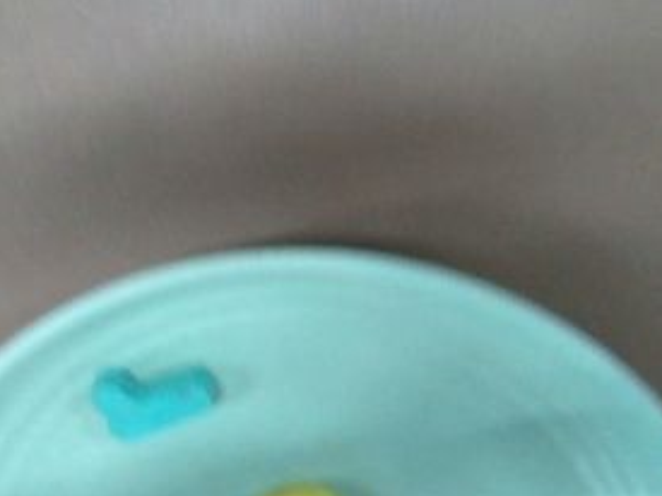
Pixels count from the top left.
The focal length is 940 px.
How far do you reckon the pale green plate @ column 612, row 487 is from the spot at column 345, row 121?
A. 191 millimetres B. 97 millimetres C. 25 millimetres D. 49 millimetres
B
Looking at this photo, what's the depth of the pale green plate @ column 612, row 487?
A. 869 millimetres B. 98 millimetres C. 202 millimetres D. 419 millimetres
C
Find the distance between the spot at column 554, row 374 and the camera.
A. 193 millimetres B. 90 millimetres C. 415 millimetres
A
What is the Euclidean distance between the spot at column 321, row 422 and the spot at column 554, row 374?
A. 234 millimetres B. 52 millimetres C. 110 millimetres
B
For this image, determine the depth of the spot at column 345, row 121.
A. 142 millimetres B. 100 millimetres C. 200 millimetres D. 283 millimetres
C
